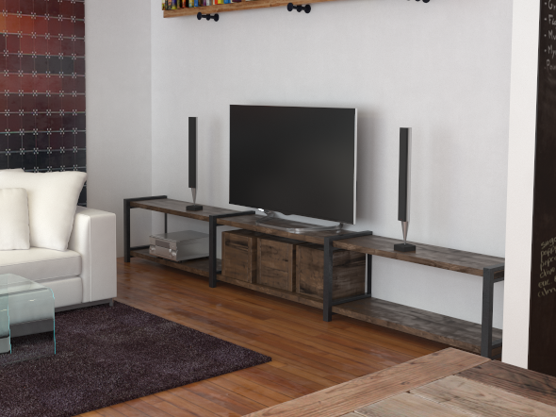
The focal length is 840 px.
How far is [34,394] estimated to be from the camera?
379cm

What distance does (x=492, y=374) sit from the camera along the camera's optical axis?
188 centimetres

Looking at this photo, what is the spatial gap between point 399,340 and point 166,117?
3065 mm

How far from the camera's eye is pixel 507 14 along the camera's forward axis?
170 inches

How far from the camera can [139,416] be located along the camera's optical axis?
3.58 metres

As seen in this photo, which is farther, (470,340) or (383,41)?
(383,41)

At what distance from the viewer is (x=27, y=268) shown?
4901 mm

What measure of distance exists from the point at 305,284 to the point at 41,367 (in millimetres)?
1751

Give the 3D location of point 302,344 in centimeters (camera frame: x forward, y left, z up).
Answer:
(457, -14, -73)

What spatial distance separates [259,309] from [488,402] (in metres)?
3.64

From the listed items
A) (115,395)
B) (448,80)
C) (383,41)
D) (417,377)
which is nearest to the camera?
(417,377)

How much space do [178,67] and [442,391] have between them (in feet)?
17.1

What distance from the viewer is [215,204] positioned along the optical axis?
21.1 feet

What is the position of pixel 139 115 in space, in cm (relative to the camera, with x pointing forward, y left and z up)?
(692, 114, 77)

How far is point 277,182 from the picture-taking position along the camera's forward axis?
18.2 feet

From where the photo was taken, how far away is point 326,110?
514 cm

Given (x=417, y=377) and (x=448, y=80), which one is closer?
(x=417, y=377)

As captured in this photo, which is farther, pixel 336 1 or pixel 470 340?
pixel 336 1

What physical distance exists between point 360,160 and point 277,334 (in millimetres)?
1220

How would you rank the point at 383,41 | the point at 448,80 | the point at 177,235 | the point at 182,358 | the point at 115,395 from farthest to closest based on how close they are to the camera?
1. the point at 177,235
2. the point at 383,41
3. the point at 448,80
4. the point at 182,358
5. the point at 115,395

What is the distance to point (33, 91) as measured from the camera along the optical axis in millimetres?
6297

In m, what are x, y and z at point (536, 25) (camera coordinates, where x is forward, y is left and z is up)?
(3.59, -1.14, 0.81)

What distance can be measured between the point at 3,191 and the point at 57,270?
1.94 feet
